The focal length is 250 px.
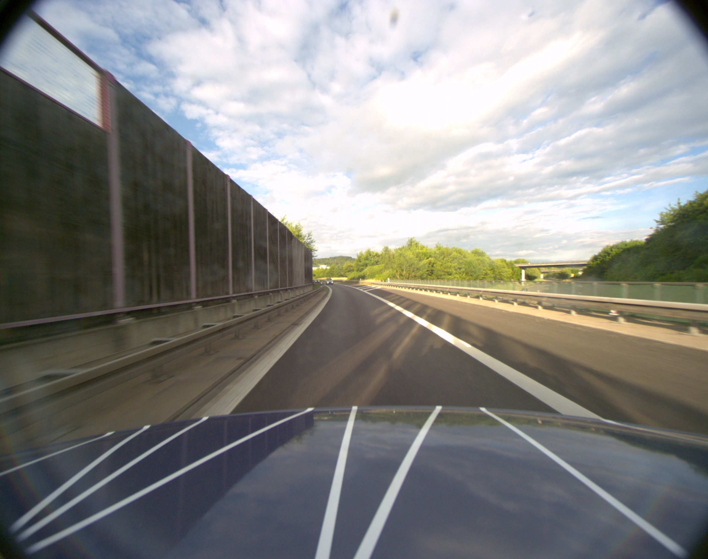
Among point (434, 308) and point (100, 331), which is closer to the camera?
point (100, 331)

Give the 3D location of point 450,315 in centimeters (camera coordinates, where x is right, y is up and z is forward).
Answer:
(373, -129, 977)

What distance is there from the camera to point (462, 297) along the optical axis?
15.6m

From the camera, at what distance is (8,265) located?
2.91m

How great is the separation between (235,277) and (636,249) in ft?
259

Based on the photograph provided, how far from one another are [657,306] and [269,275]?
13378mm

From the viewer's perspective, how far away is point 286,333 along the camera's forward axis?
794 centimetres

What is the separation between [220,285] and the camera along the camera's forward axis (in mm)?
7566

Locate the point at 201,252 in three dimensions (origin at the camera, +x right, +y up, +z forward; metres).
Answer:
(-4.13, 0.80, 6.68)

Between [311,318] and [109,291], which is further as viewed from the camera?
[311,318]

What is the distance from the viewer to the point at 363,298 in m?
19.4

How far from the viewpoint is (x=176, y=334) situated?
5480mm

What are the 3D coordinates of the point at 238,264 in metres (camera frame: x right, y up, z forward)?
(-4.14, 0.64, 8.84)

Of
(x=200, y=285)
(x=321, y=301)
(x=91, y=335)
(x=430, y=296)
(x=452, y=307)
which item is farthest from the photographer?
(x=321, y=301)

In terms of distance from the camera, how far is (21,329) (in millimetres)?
3014

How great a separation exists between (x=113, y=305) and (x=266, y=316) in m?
3.89

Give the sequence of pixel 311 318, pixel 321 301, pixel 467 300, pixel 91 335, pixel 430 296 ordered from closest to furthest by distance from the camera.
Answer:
pixel 91 335, pixel 311 318, pixel 467 300, pixel 430 296, pixel 321 301

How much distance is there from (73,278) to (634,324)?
38.8 ft

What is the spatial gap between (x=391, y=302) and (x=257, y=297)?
7.80 m

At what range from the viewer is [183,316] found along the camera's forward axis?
19.5ft

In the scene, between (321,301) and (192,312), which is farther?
(321,301)

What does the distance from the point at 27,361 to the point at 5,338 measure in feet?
1.09

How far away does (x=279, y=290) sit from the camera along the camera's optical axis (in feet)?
45.8
